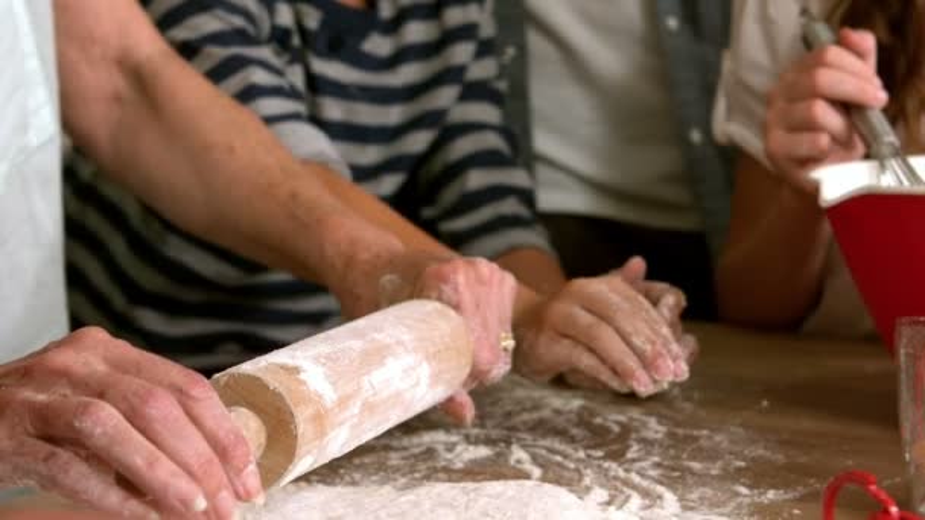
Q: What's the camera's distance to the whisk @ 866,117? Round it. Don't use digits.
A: six feet
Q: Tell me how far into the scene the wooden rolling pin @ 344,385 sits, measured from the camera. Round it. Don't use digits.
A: five feet
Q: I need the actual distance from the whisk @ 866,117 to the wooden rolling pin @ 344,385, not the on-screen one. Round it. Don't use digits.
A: two feet
